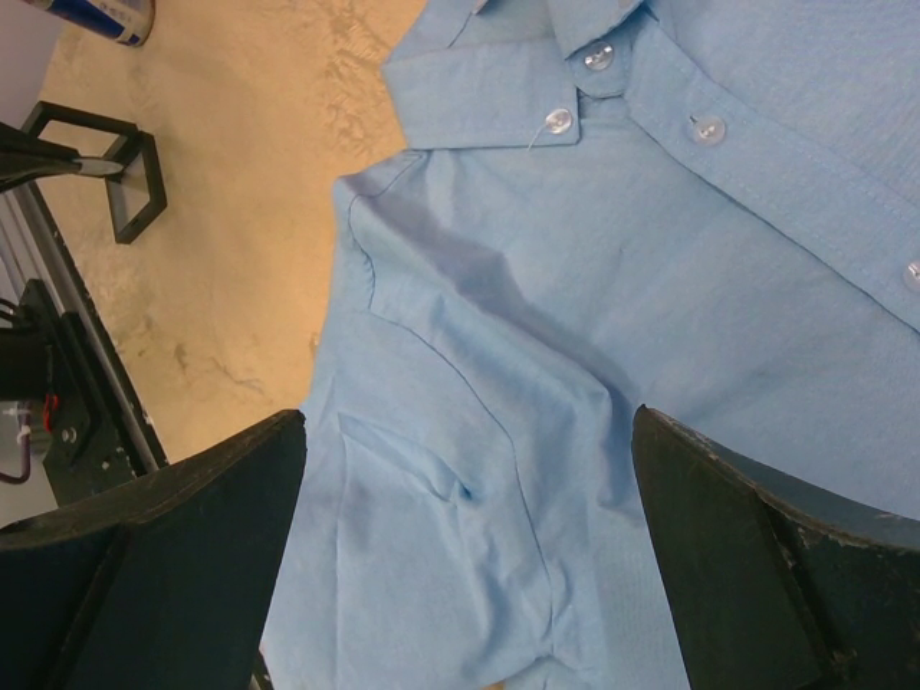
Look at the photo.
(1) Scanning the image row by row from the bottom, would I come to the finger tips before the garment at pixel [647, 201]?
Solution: Yes.
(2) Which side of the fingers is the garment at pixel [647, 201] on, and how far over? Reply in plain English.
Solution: Should be 72mm to the right.
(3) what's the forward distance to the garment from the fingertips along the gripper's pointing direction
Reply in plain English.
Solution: Around 110mm to go.
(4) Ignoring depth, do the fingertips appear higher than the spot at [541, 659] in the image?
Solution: Yes.
